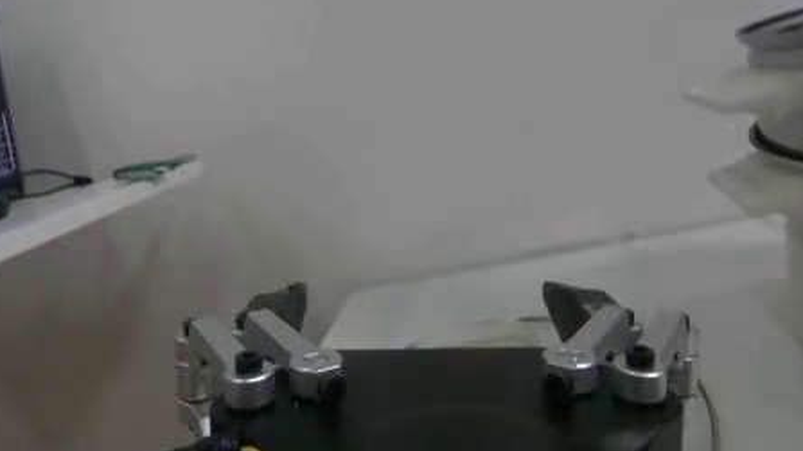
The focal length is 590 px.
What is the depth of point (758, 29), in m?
0.416
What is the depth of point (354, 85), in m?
0.703
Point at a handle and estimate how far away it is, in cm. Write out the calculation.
Position in the image: (767, 189)
Endpoints: (759, 215), (781, 168)
Apparent span = √((781 − 759)² + (215 − 168)²) = 52 px
Physical span ≈ 3.0 cm
Depth = focal length × physical span / apparent span = 590 × 3.0 / 52 = 34.0 cm
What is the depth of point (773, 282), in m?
0.494
